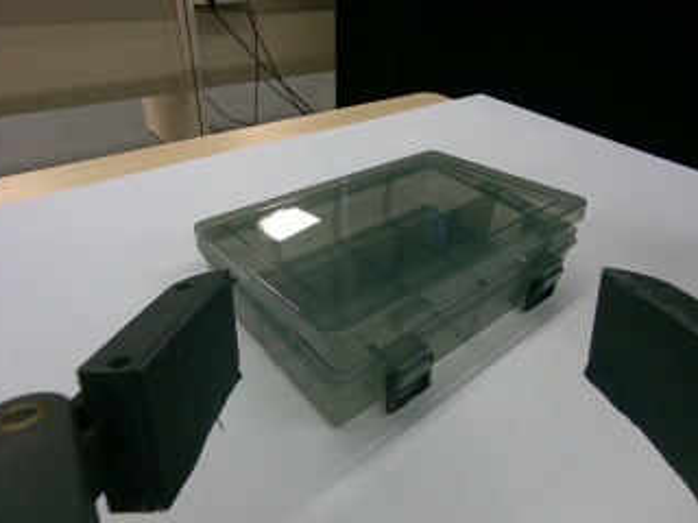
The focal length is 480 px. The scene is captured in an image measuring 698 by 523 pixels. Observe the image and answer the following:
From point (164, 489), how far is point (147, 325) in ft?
0.08

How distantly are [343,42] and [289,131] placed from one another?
90.5 cm

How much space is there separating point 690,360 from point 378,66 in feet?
4.35

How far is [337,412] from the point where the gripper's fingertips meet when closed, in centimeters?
11.8

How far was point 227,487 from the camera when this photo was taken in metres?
0.20

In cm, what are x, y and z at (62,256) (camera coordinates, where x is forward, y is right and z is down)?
(31.8, -18.6, -0.4)

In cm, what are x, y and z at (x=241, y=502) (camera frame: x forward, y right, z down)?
(19.1, -4.3, 9.6)

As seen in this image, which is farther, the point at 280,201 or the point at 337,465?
the point at 280,201

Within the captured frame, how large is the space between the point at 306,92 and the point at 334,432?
2.29 meters

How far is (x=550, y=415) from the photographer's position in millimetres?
228

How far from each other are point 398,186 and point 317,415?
19.3 cm

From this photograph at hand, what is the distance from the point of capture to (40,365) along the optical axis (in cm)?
24.4

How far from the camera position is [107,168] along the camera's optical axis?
0.47 metres

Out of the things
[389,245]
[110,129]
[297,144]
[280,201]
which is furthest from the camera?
[110,129]

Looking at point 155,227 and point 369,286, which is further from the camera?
point 155,227

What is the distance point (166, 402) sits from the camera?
6.7cm

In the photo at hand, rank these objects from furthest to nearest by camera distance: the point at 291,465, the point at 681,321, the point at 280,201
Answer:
1. the point at 280,201
2. the point at 291,465
3. the point at 681,321

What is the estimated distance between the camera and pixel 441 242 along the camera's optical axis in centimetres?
31.5

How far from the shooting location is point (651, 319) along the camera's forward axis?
8.2 centimetres

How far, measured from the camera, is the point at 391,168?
0.35 metres

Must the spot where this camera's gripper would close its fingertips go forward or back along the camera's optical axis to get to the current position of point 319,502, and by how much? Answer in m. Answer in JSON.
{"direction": "forward", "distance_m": 0.079}

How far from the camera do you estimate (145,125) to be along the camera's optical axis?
6.974 feet

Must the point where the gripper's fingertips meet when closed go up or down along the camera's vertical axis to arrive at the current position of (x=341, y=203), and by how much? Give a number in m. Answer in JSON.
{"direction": "up", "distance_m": 0.048}

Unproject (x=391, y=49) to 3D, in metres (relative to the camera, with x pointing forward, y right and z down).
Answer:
(1.208, 0.111, -0.547)

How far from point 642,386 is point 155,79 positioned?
1.65m

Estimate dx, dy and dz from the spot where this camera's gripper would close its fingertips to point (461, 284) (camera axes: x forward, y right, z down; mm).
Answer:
(120, 40, 4)

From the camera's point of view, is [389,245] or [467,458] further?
[389,245]
